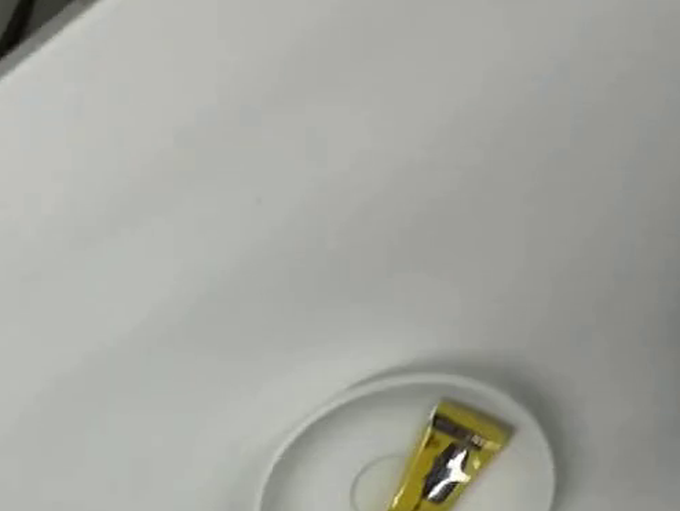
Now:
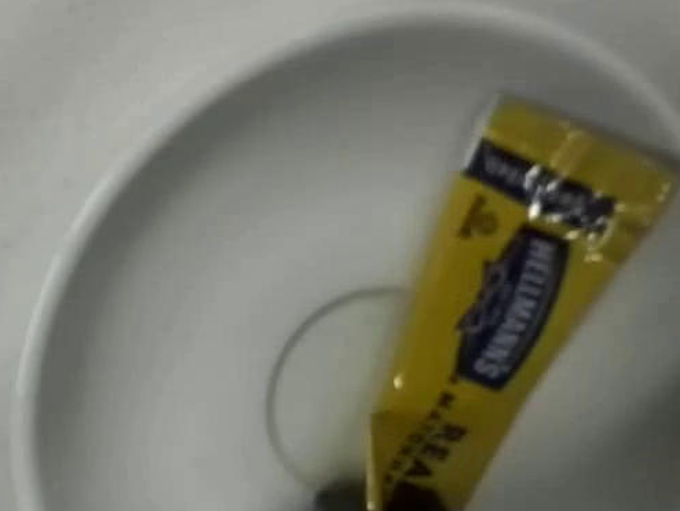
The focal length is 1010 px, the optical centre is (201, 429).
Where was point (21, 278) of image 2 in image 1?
[284, 443]
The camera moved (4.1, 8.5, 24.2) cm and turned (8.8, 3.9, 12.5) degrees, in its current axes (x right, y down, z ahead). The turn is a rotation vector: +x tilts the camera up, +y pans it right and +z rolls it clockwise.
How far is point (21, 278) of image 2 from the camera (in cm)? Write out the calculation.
In image 1: (284, 443)
Lens distortion: small
With the camera's turn undone = (284, 443) rotated by (-8.8, -3.9, -12.5) degrees = (234, 587)
Disparity in y = 587 − 278 = 309 px
Pixels from centre = 587 − 429 = 158 px
Depth = (focal length × move down − pixels from centre × move ahead) / disparity = (1010 × 8.5 − 158 × 24.2) / 309 = (8585 − 3823.6) / 309 = 4761.4 / 309 = 15.4 cm
